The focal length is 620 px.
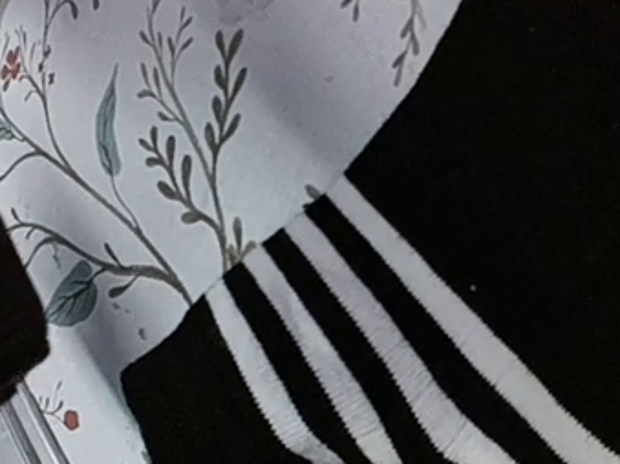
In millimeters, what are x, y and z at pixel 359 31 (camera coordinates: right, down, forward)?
(8, -35, 104)

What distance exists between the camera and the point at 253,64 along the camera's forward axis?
12.0 cm

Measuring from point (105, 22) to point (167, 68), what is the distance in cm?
3.6

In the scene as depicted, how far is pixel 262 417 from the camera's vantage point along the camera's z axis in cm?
9.9

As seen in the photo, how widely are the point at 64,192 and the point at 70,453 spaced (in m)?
0.071

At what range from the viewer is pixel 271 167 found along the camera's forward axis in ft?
0.375

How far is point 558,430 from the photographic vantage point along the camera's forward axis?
7.3cm

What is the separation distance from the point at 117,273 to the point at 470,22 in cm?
9.7

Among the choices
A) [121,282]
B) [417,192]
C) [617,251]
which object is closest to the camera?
[617,251]

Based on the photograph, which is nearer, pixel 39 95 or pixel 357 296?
pixel 357 296

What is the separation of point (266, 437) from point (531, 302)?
0.048 meters

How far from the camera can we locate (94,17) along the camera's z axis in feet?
0.529

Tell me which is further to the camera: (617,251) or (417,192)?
(417,192)

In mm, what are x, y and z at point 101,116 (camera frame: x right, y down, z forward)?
(-54, -30, 153)

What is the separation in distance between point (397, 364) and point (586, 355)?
28 mm

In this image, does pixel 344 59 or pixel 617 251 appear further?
pixel 344 59

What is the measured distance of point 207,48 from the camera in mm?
129

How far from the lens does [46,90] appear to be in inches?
6.88

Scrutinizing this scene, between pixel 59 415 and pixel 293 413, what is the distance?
0.095m

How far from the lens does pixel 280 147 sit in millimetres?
113

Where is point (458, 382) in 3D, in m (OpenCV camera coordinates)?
(0.020, 0.021, 0.083)

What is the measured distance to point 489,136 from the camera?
0.083 m

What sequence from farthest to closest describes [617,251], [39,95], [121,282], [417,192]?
[39,95]
[121,282]
[417,192]
[617,251]
